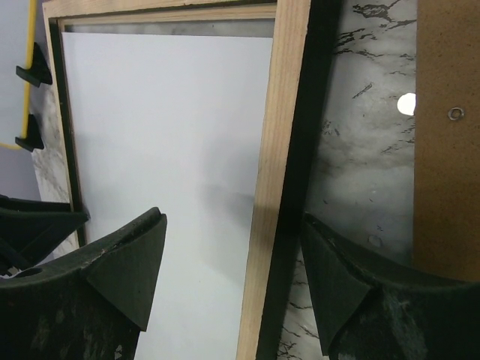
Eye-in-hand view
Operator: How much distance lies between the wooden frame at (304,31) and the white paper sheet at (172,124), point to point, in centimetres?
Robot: approximately 12.4 cm
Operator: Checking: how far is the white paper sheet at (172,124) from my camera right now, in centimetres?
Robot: approximately 20.9 cm
